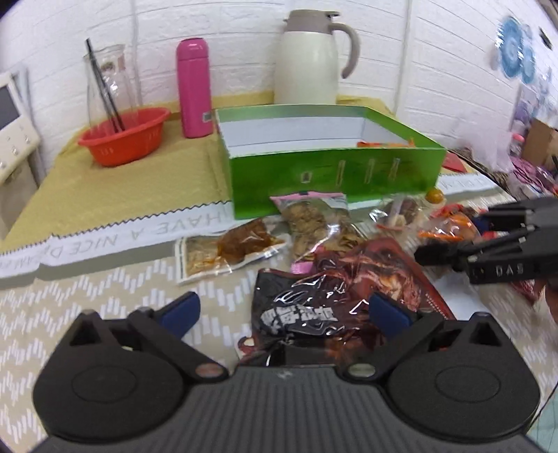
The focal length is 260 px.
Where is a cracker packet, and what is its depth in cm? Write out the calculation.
Position in the image: (206, 255)
Edge pixels: (175, 263), (287, 234)
Apparent size = sqrt((287 - 175)^2 + (263 - 234)^2) = 116 px
Real size ≈ 9.6 cm
Distance = focal length * real size / apparent size = 260 * 9.6 / 116 = 21.5 cm
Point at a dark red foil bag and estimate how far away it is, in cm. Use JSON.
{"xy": [310, 318], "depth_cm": 14.2}
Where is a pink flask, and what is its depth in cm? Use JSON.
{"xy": [192, 54], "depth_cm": 36.3}
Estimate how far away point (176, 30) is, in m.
0.38
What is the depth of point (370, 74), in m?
0.58
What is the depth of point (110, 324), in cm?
7.6
